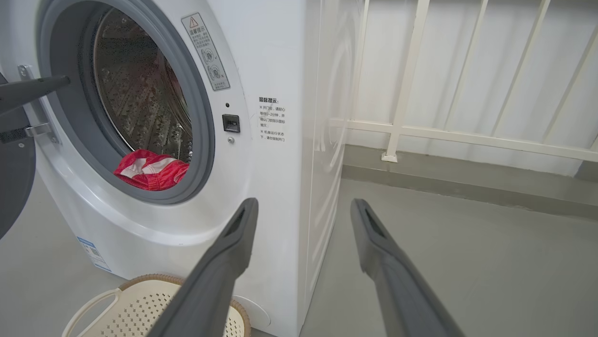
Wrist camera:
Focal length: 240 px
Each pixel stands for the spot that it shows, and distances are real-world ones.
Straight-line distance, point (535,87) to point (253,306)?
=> 1.208 m
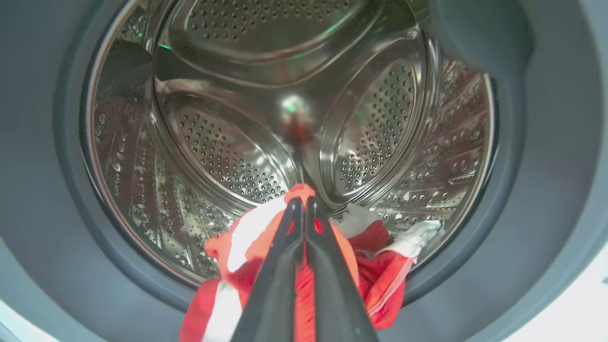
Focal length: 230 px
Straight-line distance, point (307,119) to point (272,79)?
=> 0.088 m
